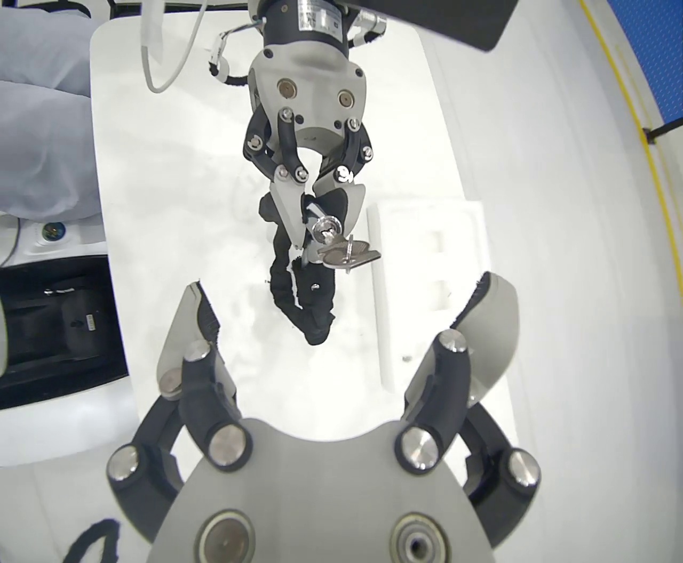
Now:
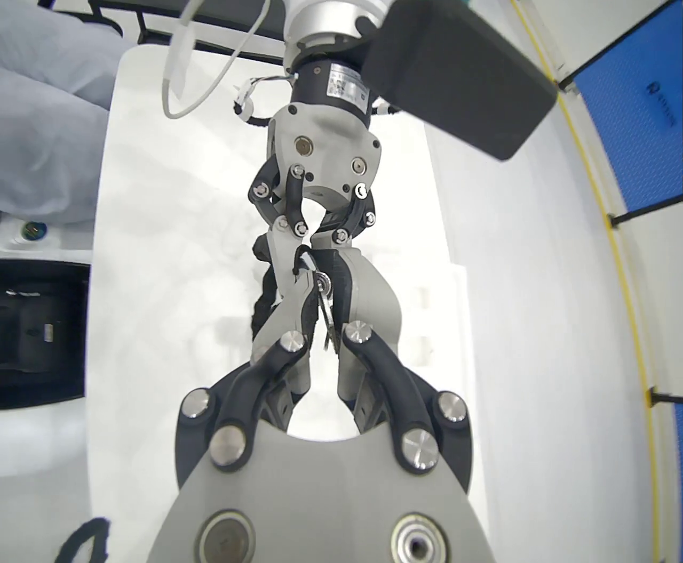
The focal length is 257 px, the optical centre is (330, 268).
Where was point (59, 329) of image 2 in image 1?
[99, 317]
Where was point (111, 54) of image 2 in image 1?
[83, 38]
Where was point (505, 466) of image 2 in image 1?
[537, 398]
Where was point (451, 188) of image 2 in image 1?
[465, 120]
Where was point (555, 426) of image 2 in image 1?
[588, 357]
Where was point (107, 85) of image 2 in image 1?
[85, 71]
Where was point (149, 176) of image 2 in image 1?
[143, 157]
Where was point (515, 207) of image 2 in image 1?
[538, 131]
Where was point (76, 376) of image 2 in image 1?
[125, 357]
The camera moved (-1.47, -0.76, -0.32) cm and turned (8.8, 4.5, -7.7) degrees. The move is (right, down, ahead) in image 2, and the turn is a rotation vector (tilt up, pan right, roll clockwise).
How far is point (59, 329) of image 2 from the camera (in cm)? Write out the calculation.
Match in image 1: (99, 317)
Lens distortion: too large to triangulate
Depth by eye ≈ 55.3 cm
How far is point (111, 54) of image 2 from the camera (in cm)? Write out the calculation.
Match in image 1: (83, 38)
Lens distortion: too large to triangulate
Depth by eye ≈ 45.6 cm
